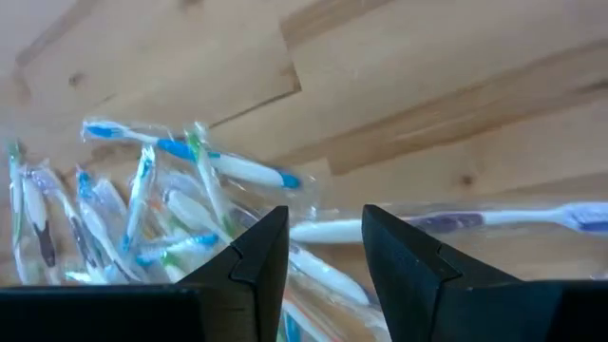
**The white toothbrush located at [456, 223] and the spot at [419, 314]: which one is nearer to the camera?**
The closer one is the spot at [419, 314].

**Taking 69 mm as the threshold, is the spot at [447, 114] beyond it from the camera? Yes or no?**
Yes.

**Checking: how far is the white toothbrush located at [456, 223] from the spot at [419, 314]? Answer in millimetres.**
approx 121 mm

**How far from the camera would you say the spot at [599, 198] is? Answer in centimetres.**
Around 14.5 cm.

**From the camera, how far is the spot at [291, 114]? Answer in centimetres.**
It's 19.7 cm away.

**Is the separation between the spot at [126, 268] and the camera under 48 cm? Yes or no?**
Yes.

